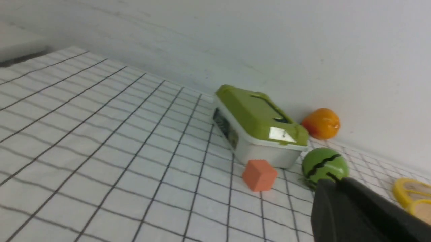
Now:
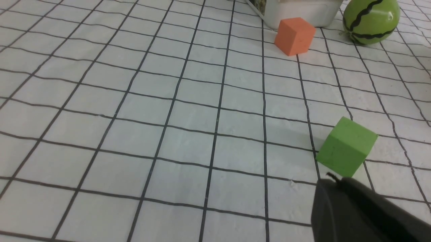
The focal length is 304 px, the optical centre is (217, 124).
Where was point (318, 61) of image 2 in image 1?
[279, 200]
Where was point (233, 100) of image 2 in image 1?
[198, 230]
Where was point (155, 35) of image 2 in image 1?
[136, 154]
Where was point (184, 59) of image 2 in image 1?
[158, 180]
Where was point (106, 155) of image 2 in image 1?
out of view
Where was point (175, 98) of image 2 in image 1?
[144, 220]
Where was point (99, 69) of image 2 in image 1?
[77, 180]
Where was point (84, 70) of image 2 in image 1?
[63, 180]
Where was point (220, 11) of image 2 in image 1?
[197, 140]
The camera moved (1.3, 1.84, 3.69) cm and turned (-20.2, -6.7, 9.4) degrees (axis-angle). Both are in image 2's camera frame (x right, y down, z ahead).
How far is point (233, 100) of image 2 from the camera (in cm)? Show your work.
In image 1: (198, 230)
Lens distortion: small
Corrected for the turn = (198, 230) rotated by (20.2, 6.7, -9.4) degrees = (242, 118)
Parallax in y = 118 - 100 = 18 px
Pixels from centre = 118 - 124 = -6 px
Depth = (focal length × move down - pixels from centre × move ahead) / parallax = (304 × 1.84 - (-6) × 3.69) / 18 = (559.36 - (-22.14)) / 18 = 581.5 / 18 = 32.3 cm
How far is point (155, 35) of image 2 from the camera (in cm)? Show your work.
In image 1: (136, 154)
Lens distortion: small
Corrected for the turn = (136, 154) rotated by (20.2, 6.7, -9.4) degrees = (169, 56)
Parallax in y = 56 - 35 = 21 px
Pixels from centre = 56 - 124 = -68 px
Depth = (focal length × move down - pixels from centre × move ahead) / parallax = (304 × 1.84 - (-68) × 3.69) / 21 = (559.36 - (-250.92)) / 21 = 810.28 / 21 = 38.6 cm
